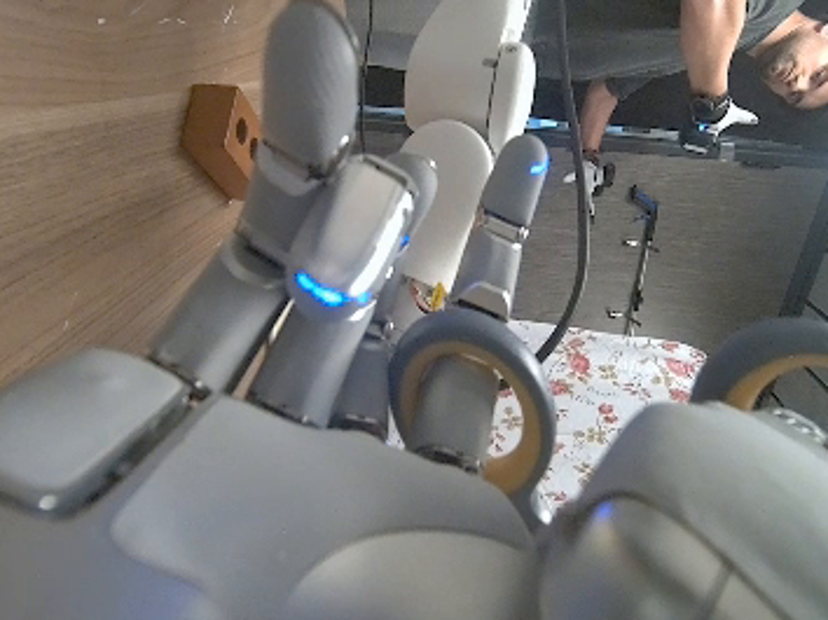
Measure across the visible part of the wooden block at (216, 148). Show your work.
Actual span ~ 8.0 cm
Opposite edges: (211, 183), (226, 86)
Apparent span = sqrt((226 - 211)**2 + (183 - 86)**2) = 98 px
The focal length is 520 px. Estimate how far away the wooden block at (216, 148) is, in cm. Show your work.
Distance = focal length * actual span / apparent span = 520 * 8.0 / 98 = 42.4 cm
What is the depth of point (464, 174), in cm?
34.7
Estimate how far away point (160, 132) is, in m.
0.40
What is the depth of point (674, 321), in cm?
217.5
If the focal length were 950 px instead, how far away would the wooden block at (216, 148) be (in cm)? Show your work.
Distance = focal length * actual span / apparent span = 950 * 8.0 / 98 = 77.6 cm
